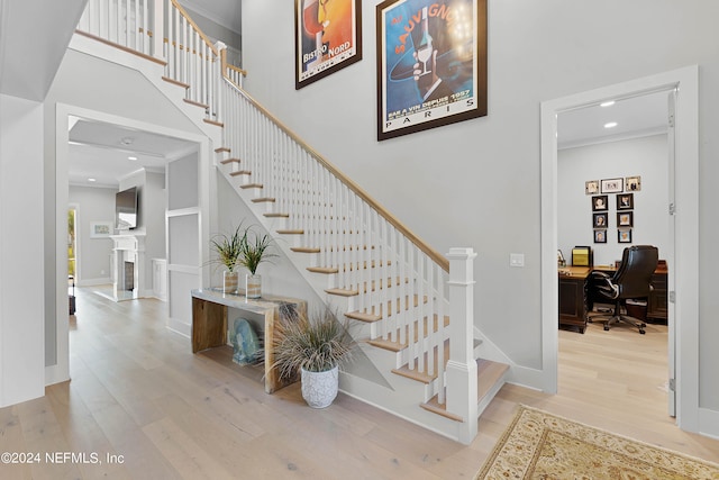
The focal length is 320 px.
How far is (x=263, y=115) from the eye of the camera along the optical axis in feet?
11.3

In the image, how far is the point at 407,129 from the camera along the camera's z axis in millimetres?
3424

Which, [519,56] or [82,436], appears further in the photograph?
[519,56]

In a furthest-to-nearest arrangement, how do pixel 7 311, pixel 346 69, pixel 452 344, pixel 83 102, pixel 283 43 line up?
pixel 283 43 > pixel 346 69 > pixel 83 102 > pixel 7 311 > pixel 452 344

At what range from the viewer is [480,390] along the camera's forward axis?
2.38 metres

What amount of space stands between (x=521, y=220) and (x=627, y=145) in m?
4.04

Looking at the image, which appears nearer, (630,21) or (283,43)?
(630,21)

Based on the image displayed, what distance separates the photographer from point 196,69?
398cm

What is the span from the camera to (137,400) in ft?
8.20

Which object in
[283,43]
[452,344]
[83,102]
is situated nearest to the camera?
[452,344]

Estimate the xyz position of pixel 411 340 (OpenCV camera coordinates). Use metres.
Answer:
(0.37, 0.71, 2.29)

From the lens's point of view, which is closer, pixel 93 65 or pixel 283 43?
pixel 93 65

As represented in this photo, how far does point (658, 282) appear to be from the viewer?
446 cm

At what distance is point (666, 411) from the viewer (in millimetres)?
2301

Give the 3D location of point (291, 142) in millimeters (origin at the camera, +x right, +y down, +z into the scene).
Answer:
(-663, -953, 3156)

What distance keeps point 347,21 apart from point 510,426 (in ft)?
14.6

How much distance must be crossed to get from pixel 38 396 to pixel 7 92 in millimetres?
2322

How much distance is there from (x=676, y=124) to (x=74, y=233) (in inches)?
463

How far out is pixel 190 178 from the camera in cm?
429

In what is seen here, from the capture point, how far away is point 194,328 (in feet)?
11.8

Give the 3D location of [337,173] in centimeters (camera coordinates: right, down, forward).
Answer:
(-18, -55, 268)

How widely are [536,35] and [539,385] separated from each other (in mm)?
2885

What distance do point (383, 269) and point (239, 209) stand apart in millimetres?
2101
